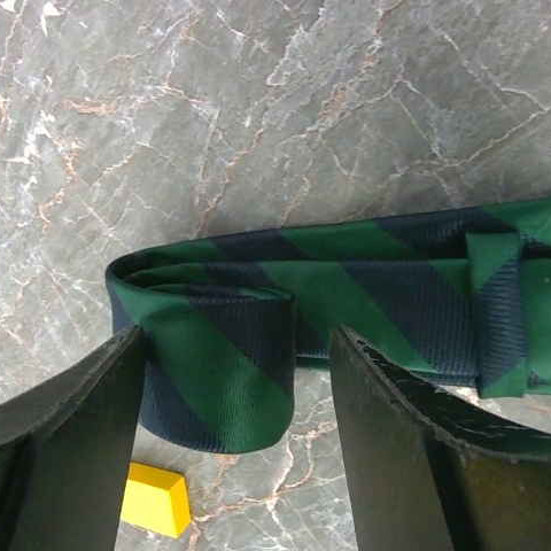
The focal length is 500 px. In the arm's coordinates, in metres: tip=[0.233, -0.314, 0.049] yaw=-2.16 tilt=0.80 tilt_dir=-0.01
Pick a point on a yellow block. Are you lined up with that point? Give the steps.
Yellow block: at (155, 510)
Where the gripper would land if lowered straight down: (236, 338)
Error right in the picture ≈ -0.060 m
Error up in the picture ≈ -0.104 m
Picture right, in the arm's axes = (cos(yaw), sin(yaw)) = (cos(-2.16), sin(-2.16)) = (-0.556, -0.831)
Picture up, in the arm's axes = (-sin(yaw), cos(yaw)) = (0.831, -0.556)
Move = error right · picture right + error up · picture up = -0.060 · (-0.556, -0.831) + (-0.104) · (0.831, -0.556) = (-0.053, 0.108) m
Target = tip + move = (0.233, -0.314) + (-0.053, 0.108) = (0.180, -0.206) m
Length of the move = √((-0.053)² + 0.108²) = 0.120 m
Lined up (within 0.02 m)? 0.120 ≥ 0.02, so no
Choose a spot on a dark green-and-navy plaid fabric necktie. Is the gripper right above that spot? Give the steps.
Dark green-and-navy plaid fabric necktie: at (548, 295)
Where the gripper would land if lowered straight down: (236, 338)
Error right in the picture ≈ 0.079 m
Error up in the picture ≈ 0.018 m
Picture right, in the arm's axes = (cos(yaw), sin(yaw)) = (cos(-2.16), sin(-2.16)) = (-0.556, -0.831)
Picture up, in the arm's axes = (-sin(yaw), cos(yaw)) = (0.831, -0.556)
Move = error right · picture right + error up · picture up = 0.079 · (-0.556, -0.831) + 0.018 · (0.831, -0.556) = (-0.029, -0.076) m
Target = tip + move = (0.233, -0.314) + (-0.029, -0.076) = (0.204, -0.390) m
Length of the move = √((-0.029)² + (-0.076)²) = 0.081 m
Lined up (within 0.02 m)? 0.081 ≥ 0.02, so no
